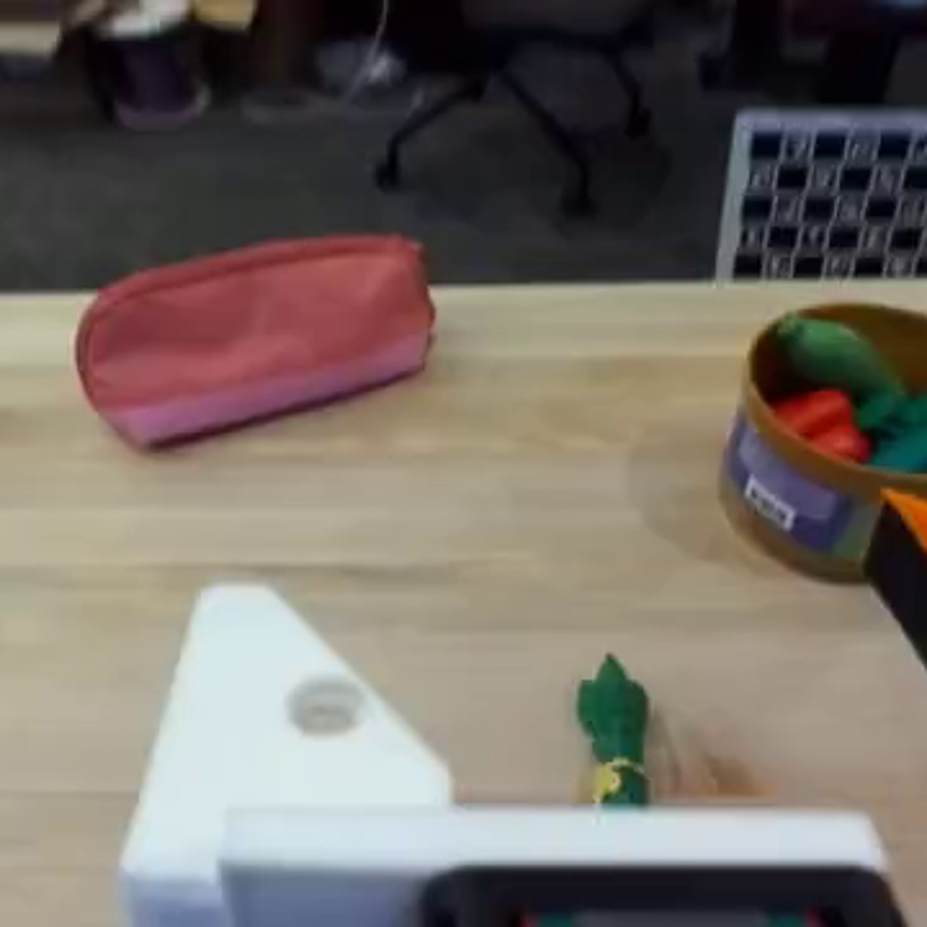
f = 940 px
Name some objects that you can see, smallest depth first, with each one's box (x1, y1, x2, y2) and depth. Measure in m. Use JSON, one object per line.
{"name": "green toy vegetable", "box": [577, 654, 649, 806], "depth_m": 0.453}
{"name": "green toy vegetable", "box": [775, 314, 904, 402], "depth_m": 0.516}
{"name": "red toy pepper", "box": [772, 389, 870, 464], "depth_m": 0.518}
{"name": "red pencil case", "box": [75, 237, 435, 448], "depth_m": 0.615}

